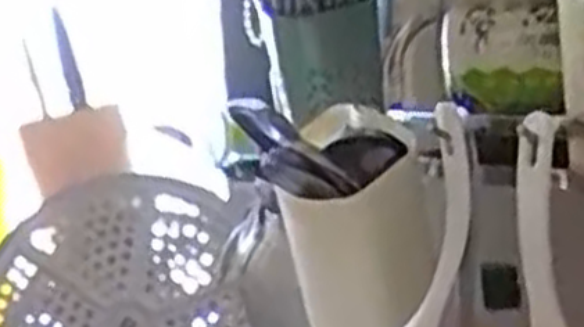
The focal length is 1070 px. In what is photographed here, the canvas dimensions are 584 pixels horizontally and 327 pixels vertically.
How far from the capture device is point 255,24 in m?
1.22

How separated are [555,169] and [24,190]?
2.772ft

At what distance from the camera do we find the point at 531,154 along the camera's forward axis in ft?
1.67

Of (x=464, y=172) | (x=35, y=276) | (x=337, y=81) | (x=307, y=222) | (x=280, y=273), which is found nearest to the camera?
(x=464, y=172)

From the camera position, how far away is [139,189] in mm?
1196

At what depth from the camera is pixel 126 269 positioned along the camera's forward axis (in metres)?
1.17

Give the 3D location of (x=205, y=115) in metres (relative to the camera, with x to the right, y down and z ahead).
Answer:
(-0.098, -0.055, 1.251)

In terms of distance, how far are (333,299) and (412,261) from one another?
0.184ft

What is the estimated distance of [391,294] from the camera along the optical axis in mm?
603

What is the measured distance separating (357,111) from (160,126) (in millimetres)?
640

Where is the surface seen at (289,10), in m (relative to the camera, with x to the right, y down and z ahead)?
(-0.001, -0.102, 0.719)

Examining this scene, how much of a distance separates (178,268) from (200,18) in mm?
363

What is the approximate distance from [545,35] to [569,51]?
19mm

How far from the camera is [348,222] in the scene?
23.25 inches

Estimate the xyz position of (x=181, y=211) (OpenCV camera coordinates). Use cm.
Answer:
(-12.0, 5.2, 118.2)

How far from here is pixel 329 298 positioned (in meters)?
0.63

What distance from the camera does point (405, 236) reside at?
0.60 meters

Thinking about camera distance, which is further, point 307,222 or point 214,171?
point 214,171

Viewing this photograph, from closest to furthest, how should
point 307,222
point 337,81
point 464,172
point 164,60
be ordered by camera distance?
point 464,172 → point 307,222 → point 337,81 → point 164,60

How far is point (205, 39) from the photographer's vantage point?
1349 mm

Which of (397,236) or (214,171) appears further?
(214,171)

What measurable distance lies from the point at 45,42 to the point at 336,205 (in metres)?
0.76

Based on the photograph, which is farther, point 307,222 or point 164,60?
point 164,60
